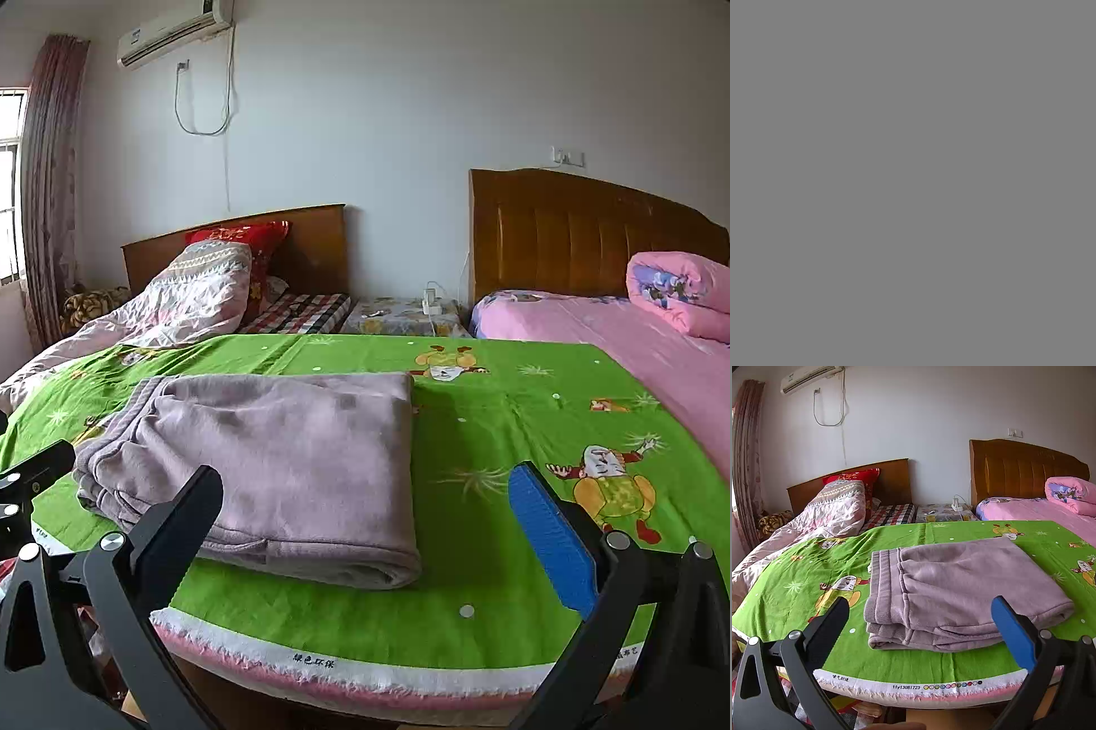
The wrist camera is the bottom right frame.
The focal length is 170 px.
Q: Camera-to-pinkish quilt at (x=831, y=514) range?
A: 121.2 centimeters
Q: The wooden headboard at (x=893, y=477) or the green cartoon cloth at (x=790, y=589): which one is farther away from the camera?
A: The wooden headboard
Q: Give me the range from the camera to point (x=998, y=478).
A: 142.1 centimeters
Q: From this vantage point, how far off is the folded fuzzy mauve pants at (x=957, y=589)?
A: 23.5 centimeters
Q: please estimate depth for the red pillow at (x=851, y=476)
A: 144.5 centimeters
